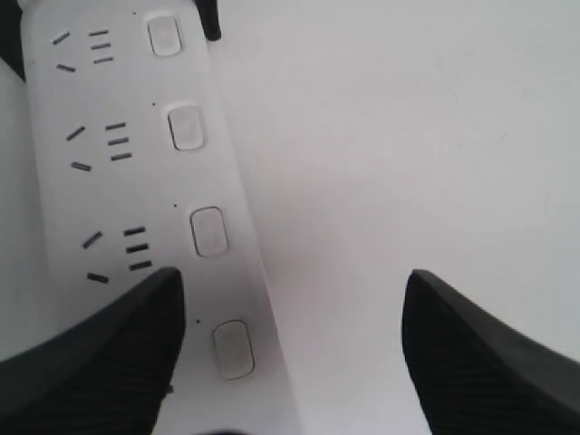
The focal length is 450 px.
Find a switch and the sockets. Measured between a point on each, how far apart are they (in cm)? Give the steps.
Switch: pixel (231, 349), depth: about 14.8 cm
Sockets: pixel (112, 254), depth: about 15.4 cm
Offset in the image plane: about 5.2 cm
Depth offset = 15.4 - 14.8 = 0.6 cm
Distance = sqrt(offset in the image plane^2 + depth offset^2) = sqrt(5.2^2 + 0.6^2) = 5.2 cm
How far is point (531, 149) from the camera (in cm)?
20.9
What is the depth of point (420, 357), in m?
0.10
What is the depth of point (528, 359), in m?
0.07
